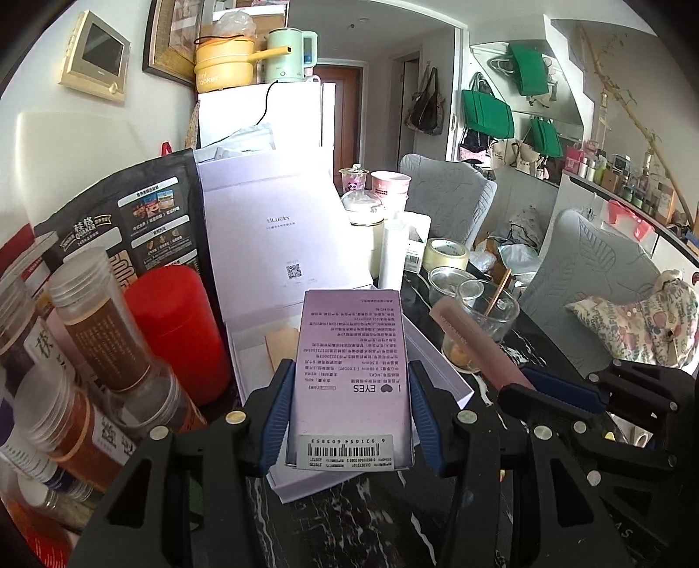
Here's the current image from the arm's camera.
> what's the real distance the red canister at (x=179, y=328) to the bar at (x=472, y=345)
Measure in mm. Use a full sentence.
The real-world distance between the red canister at (x=179, y=328) and the bar at (x=472, y=345) is approximately 242 millimetres.
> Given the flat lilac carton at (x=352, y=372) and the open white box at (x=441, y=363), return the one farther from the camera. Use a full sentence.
Between the open white box at (x=441, y=363) and the flat lilac carton at (x=352, y=372), the one that lies farther from the camera is the open white box.
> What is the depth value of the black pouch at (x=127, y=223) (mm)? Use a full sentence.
The black pouch at (x=127, y=223) is at a depth of 230 millimetres.
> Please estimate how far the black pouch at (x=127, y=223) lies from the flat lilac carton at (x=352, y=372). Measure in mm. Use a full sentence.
The 3D distance between the black pouch at (x=127, y=223) and the flat lilac carton at (x=352, y=372) comes to 313 millimetres.
